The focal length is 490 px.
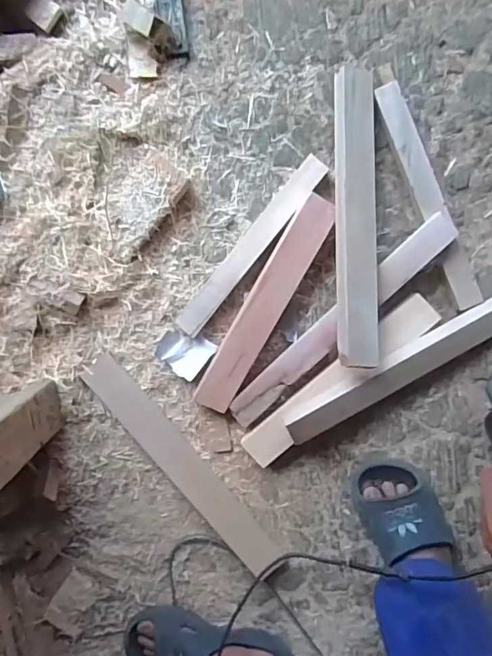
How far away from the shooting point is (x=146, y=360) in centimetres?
80.3

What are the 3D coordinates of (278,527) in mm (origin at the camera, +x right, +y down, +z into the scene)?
(55, 337, 820)

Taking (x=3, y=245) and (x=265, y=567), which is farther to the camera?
(x=265, y=567)

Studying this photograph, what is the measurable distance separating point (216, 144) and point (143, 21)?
0.195m

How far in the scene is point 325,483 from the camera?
81.5cm

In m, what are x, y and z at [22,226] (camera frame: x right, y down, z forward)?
(-0.342, -0.155, 0.743)

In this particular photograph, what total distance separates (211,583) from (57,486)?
0.312 m

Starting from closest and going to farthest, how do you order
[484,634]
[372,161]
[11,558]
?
[484,634] → [372,161] → [11,558]

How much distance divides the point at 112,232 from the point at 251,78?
1.076 feet

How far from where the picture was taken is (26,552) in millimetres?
799

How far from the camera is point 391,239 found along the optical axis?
30.46 inches

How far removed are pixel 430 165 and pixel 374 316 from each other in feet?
0.831

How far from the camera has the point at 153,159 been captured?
752mm

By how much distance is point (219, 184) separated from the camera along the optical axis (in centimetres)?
78.0

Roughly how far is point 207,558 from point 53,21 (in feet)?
2.957

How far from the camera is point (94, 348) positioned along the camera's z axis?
0.795 m

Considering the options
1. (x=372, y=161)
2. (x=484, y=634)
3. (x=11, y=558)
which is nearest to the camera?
(x=484, y=634)

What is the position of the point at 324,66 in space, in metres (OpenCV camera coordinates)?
(0.122, -0.409, 0.759)

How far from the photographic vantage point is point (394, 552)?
2.458 feet

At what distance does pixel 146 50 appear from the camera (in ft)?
2.445

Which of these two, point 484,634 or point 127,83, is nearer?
point 484,634

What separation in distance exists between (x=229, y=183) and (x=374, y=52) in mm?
301

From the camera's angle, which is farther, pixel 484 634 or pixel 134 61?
pixel 134 61
